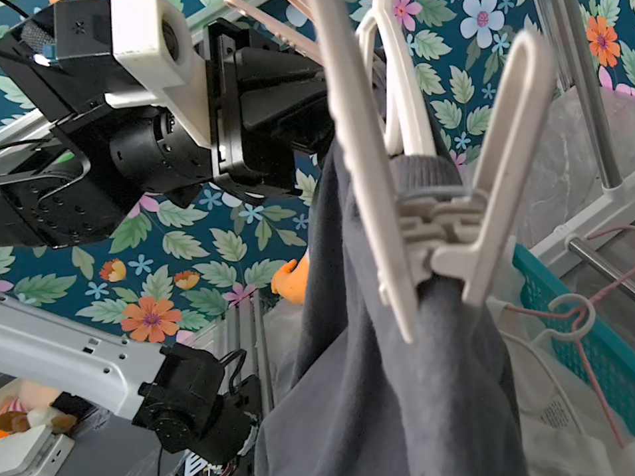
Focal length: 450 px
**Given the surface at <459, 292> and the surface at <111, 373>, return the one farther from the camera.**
The surface at <111, 373>

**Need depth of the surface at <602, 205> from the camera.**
46.3 cm

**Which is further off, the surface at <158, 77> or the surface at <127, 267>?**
The surface at <127, 267>

